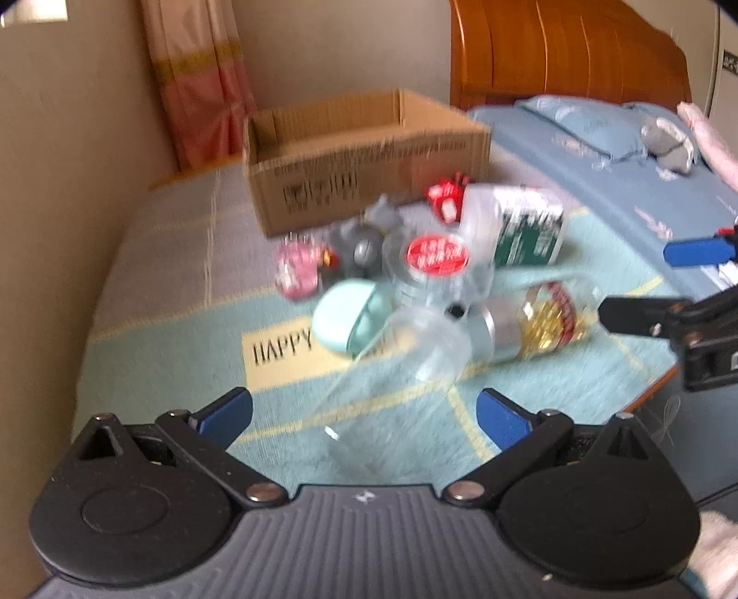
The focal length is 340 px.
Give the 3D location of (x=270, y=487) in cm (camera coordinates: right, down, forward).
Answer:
(-2.0, 3.6, 6.2)

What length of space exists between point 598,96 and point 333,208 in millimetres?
1476

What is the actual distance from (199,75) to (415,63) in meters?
0.77

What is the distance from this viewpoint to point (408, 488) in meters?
0.06

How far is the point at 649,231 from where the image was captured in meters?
0.49

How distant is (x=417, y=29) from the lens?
2.930 feet

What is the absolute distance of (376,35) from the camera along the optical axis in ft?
2.92

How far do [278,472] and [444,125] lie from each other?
42.3cm

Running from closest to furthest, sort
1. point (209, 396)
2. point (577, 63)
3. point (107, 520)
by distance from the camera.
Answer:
1. point (107, 520)
2. point (209, 396)
3. point (577, 63)

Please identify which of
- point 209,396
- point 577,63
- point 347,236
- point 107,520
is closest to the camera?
point 107,520

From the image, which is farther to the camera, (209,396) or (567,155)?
(567,155)

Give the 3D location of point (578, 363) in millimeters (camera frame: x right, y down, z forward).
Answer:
(150, 38, 207)

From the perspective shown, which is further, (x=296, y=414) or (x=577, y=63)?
(x=577, y=63)

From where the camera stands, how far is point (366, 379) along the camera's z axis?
214 millimetres

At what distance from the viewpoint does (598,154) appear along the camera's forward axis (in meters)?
0.73

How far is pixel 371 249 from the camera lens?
0.24 metres

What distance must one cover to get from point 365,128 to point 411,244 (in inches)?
14.12

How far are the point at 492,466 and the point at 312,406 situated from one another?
0.15 m

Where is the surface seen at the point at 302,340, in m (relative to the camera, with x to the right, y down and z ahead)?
(-0.044, 0.022, 0.239)

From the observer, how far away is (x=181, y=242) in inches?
13.21

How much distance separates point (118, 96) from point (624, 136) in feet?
4.29

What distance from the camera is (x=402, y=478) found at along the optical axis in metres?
0.17

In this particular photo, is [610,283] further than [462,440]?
Yes
